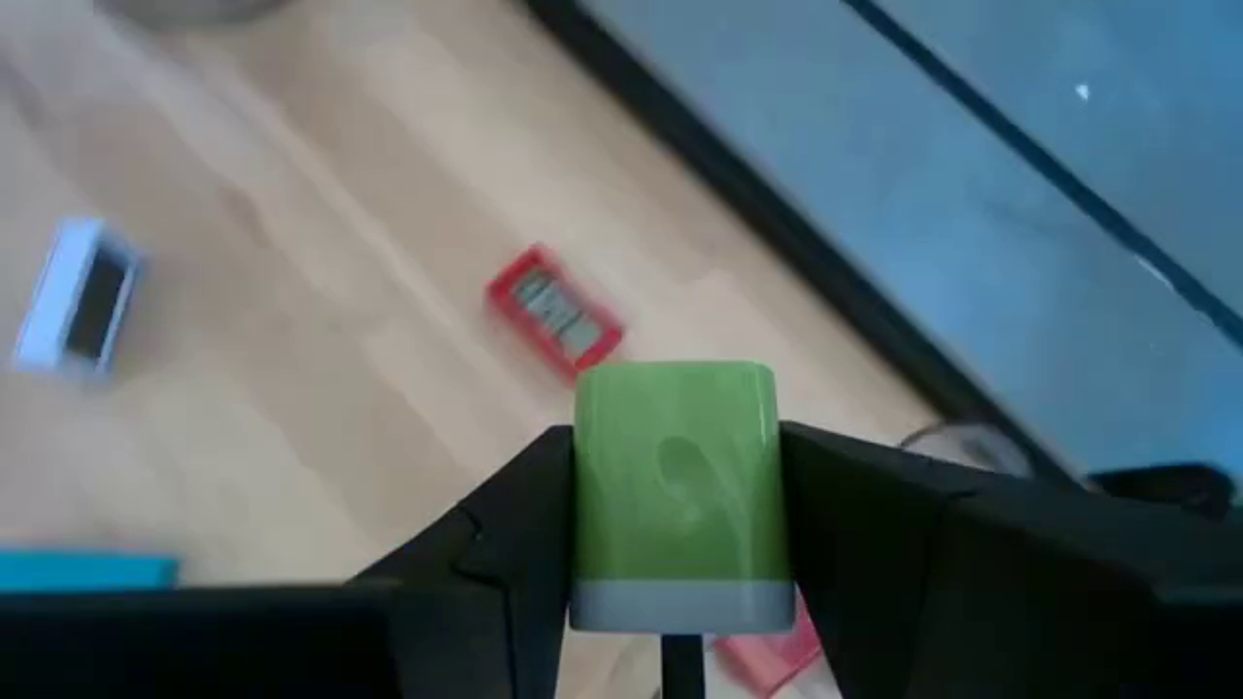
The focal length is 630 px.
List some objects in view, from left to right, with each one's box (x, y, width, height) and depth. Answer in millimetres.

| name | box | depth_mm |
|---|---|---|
| blue and white box | [14, 219, 128, 162] | 254 |
| red digital timer | [487, 245, 136, 136] | 298 |
| black plastic part | [522, 0, 554, 487] | 331 |
| black plastic part | [1090, 464, 145, 56] | 311 |

